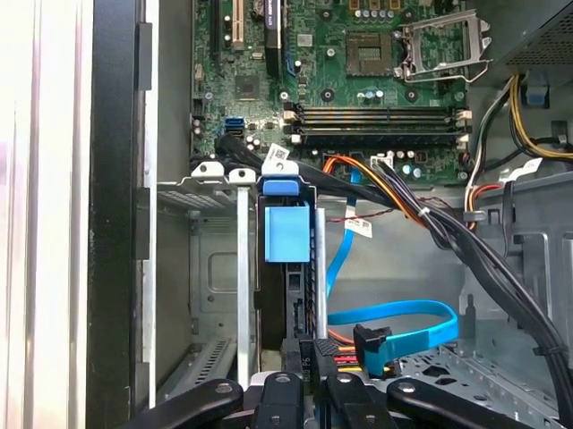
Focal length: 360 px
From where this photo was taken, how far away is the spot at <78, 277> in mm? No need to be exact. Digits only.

320

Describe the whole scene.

The camera looks into an open computer case, with a green circuit board at the top and bare metal panels below. Black, yellow, orange and blue cables run through the inside, and a bright blue plastic piece sits near the middle. Part of a black gripper reaches in from the bottom edge.

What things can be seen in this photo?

An open computer case with a green circuit board, memory slots, bundled black wires, flat blue cabling, a bright blue plastic piece and part of a black gripper.

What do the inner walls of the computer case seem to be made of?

Grey sheet metal

